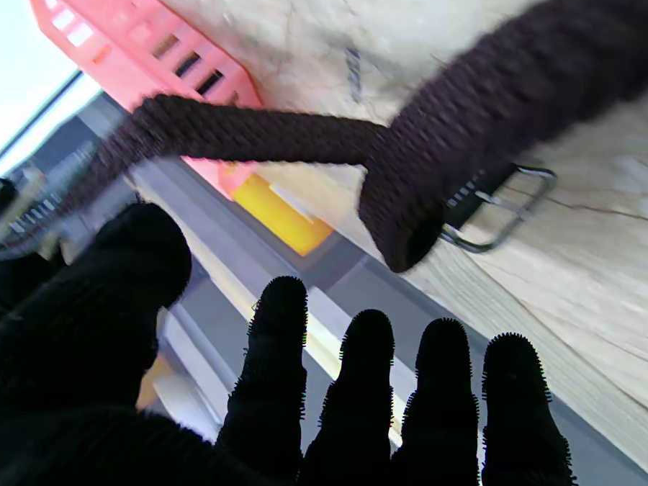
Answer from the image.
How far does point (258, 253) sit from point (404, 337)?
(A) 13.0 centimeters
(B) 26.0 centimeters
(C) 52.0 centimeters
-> (B) 26.0 centimeters
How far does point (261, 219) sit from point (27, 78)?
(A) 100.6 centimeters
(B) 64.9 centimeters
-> (B) 64.9 centimeters
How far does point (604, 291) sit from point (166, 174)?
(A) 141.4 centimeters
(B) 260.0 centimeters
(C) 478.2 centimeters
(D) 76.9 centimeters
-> (D) 76.9 centimeters
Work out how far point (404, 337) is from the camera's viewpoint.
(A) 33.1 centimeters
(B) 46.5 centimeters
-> (B) 46.5 centimeters
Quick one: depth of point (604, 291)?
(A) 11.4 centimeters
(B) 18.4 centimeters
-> (B) 18.4 centimeters
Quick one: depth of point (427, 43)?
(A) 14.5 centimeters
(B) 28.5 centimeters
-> (A) 14.5 centimeters
